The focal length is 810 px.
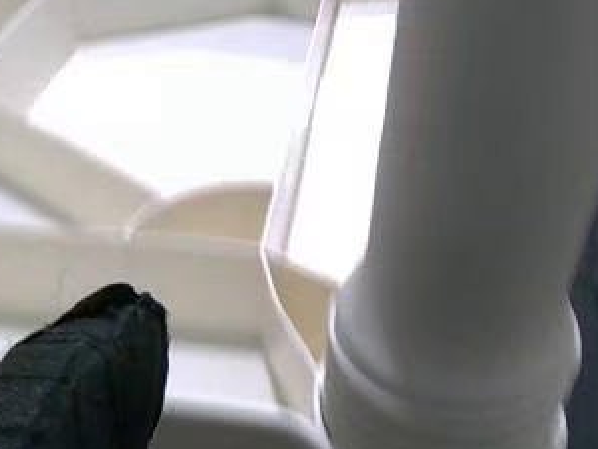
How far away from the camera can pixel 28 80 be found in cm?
31.6

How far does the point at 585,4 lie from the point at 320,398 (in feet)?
0.329

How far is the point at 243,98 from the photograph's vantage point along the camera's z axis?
32.0 cm

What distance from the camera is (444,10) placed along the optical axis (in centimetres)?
11.1

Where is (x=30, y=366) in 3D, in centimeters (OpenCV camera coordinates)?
(-2.6, 1.4, 7.8)

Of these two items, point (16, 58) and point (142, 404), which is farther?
point (16, 58)

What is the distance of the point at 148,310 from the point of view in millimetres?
99

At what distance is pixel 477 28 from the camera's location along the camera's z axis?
109mm

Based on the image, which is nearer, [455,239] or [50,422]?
[50,422]

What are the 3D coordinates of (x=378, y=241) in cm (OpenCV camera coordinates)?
(1.4, 0.3, 14.2)

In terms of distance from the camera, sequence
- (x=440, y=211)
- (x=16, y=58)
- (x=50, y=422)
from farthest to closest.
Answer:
(x=16, y=58)
(x=440, y=211)
(x=50, y=422)

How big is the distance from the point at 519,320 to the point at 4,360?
0.090 m

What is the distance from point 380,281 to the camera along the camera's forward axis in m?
0.145

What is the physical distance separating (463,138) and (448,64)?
0.037 feet

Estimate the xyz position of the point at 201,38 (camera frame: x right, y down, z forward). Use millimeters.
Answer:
(-43, -83, 361)

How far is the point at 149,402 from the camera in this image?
0.096m

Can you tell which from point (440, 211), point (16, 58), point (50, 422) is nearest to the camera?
point (50, 422)

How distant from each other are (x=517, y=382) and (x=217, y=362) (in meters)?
0.080

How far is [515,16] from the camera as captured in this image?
0.106 meters

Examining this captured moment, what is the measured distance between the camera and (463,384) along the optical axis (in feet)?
0.478

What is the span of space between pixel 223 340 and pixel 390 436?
0.065m

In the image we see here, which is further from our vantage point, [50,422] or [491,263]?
[491,263]

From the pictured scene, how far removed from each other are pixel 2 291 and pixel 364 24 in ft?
0.684
